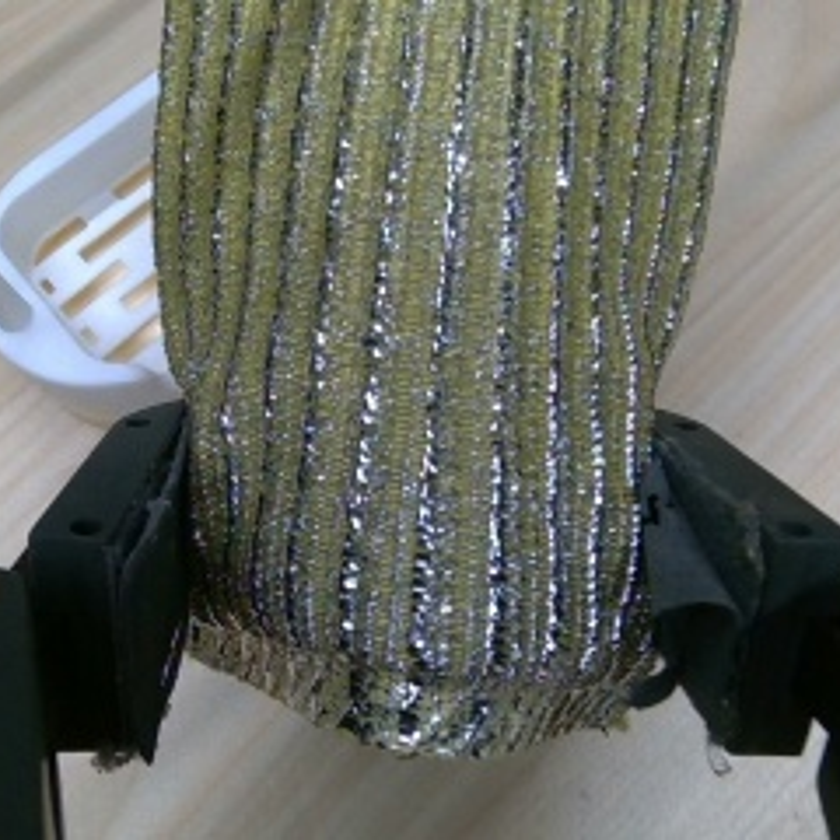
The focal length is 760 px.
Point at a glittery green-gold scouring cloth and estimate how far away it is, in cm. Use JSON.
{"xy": [435, 159], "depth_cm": 7.1}
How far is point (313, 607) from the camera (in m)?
0.079
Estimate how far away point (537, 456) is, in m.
0.077
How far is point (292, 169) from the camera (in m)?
0.076
